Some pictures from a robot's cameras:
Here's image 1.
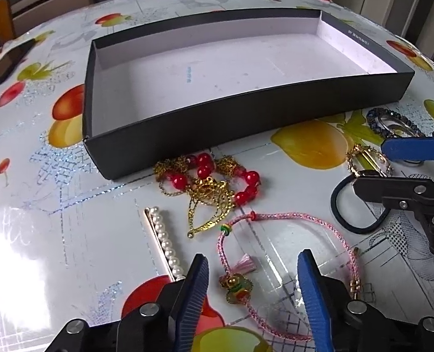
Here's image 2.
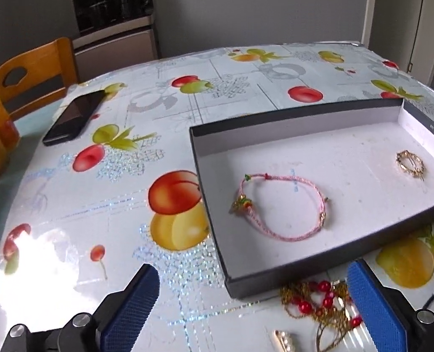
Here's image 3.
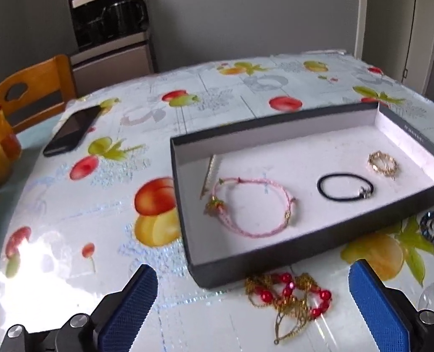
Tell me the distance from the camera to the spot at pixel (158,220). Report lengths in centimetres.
25.5
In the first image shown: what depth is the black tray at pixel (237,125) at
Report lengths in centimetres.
17.2
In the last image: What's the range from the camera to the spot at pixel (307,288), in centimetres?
17.5
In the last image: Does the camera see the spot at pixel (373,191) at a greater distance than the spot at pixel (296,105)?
No
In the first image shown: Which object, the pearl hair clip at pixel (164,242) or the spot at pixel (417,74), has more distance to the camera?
spot at pixel (417,74)
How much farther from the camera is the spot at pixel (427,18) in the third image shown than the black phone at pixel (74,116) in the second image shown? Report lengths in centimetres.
89.9
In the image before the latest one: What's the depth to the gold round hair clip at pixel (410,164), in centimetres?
24.0
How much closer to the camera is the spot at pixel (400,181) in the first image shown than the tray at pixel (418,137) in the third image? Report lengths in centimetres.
12.7
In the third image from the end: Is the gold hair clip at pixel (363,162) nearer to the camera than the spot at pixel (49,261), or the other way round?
spot at pixel (49,261)
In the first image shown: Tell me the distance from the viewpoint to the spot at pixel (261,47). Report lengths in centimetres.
27.2
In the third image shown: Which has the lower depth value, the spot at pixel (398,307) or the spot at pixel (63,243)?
spot at pixel (398,307)
